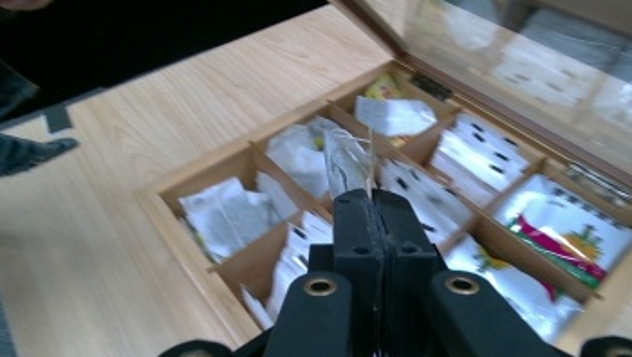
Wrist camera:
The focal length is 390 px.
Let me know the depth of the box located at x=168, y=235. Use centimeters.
22.5
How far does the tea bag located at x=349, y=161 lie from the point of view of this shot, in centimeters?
14.7
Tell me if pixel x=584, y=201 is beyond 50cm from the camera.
no
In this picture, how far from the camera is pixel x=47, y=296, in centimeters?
28.1
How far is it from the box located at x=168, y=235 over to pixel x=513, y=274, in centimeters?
19.1
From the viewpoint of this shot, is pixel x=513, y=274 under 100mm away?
no
